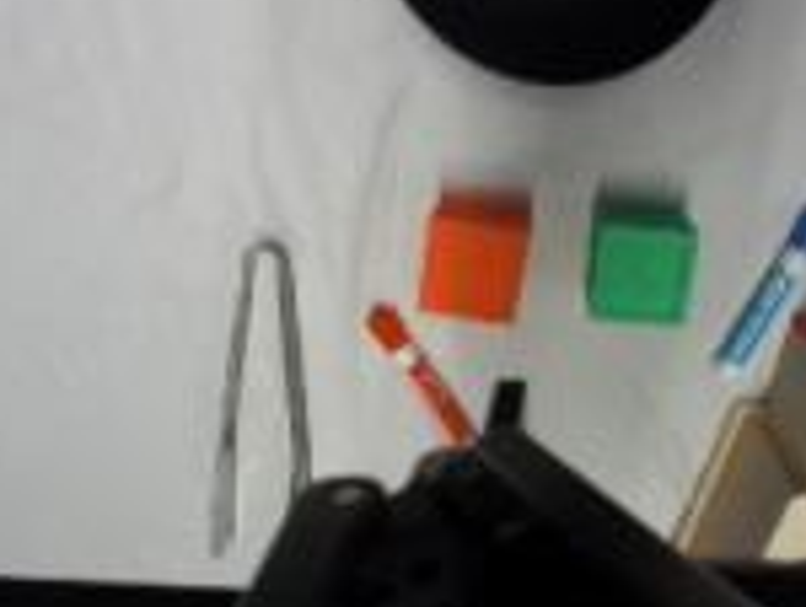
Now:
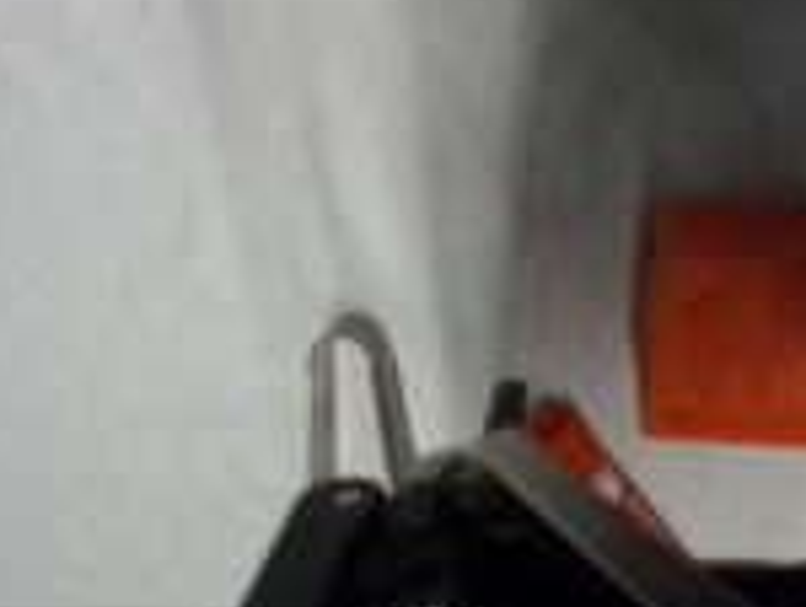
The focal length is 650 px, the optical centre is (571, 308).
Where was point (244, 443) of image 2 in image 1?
[190, 312]
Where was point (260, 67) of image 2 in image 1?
[231, 96]
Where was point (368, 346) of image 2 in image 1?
[278, 256]
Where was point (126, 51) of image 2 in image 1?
[154, 77]
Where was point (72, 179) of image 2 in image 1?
[107, 142]
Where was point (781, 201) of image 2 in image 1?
[511, 202]
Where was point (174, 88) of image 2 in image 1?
[179, 100]
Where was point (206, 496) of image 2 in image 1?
[160, 346]
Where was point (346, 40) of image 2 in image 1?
[282, 89]
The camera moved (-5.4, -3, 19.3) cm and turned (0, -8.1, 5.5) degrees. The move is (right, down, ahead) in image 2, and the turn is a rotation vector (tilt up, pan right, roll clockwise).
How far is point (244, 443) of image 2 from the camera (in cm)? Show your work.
Same point in image 1: (190, 312)
Lens distortion: small
Without the rotation = (190, 312) rotated by (0, 8.1, -5.5) degrees = (307, 342)
Shift in y = 342 - 443 = -101 px
Pixels from centre = 342 - 308 = 34 px
Depth = (focal length * move down - pixels from centre * move ahead) / shift = (650 * (-3) - 34 * 19.3) / (-101) = (-1950 - 656.2) / (-101) = -2606.2 / (-101) = 25.8 cm
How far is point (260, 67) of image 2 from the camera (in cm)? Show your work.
Same point in image 1: (231, 96)
Lens distortion: small
Without the rotation = (231, 96) rotated by (0, 8.1, -5.5) degrees = (323, 136)
Shift in y = 136 - 67 = 69 px
Pixels from centre = 136 - 308 = -172 px
Depth = (focal length * move down - pixels from centre * move ahead) / shift = (650 * (-3) - (-172) * 19.3) / 69 = (-1950 - (-3319.6)) / 69 = 1369.6 / 69 = 19.8 cm
